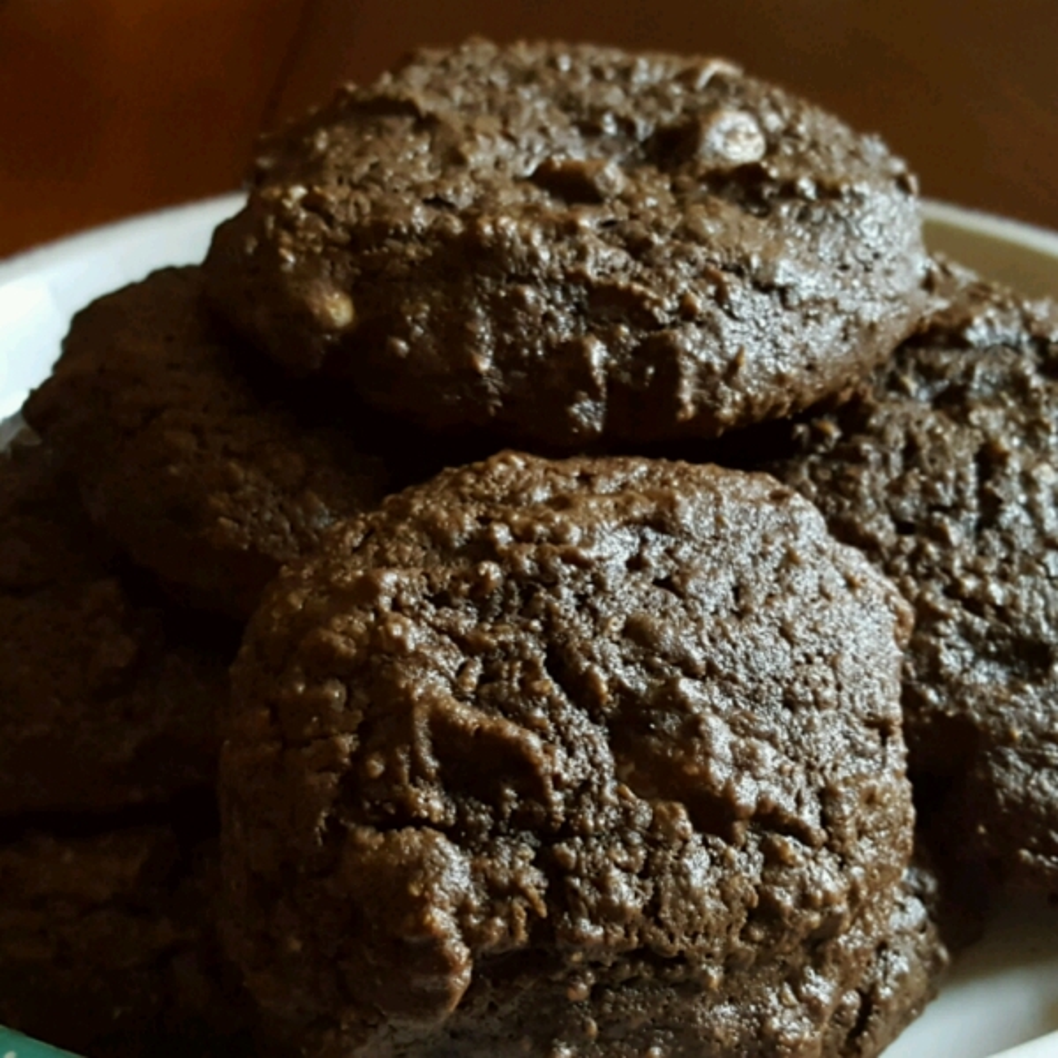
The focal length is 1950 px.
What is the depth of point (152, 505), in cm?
19.7
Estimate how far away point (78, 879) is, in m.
0.191
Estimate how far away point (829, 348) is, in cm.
20.1
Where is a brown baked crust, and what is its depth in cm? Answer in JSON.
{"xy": [577, 247], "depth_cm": 19.6}
